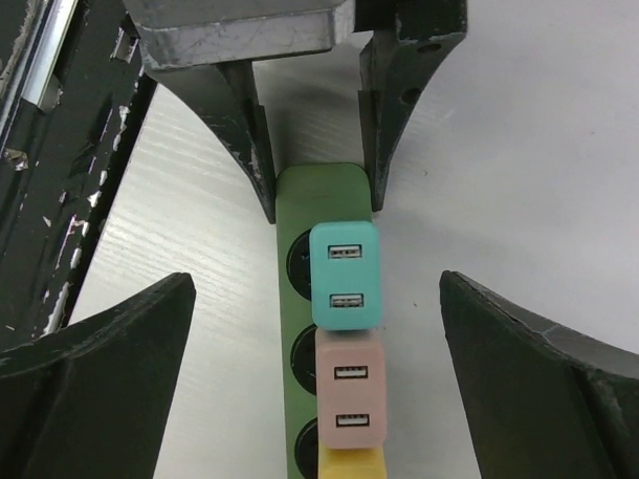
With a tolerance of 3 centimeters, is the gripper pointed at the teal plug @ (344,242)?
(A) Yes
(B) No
A
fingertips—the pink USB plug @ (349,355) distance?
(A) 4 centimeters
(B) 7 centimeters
A
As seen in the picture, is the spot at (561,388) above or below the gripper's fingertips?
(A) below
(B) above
A
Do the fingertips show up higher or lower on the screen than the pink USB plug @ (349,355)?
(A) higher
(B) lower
A
